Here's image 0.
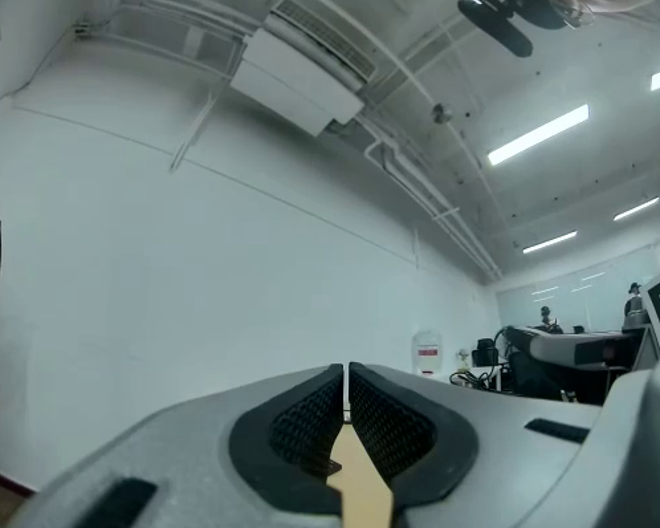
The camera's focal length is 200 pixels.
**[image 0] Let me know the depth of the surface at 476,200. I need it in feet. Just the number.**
10.9

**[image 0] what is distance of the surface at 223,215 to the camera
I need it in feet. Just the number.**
3.7

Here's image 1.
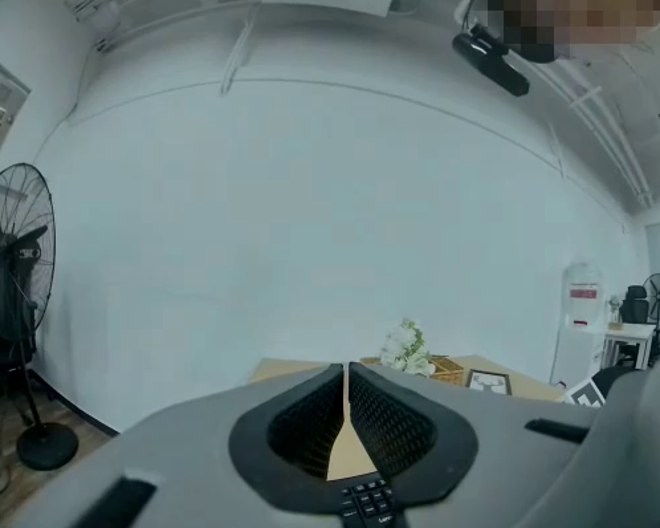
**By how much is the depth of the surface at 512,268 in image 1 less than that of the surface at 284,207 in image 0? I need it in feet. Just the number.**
1.9

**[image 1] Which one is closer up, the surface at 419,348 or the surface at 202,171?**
surface at 419,348

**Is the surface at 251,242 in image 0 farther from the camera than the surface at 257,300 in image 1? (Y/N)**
Y

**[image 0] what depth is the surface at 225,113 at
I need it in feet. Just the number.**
4.4

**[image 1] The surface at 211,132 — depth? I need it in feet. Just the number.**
2.6

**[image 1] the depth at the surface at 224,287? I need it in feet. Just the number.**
2.5

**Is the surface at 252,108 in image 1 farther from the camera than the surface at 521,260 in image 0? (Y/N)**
N

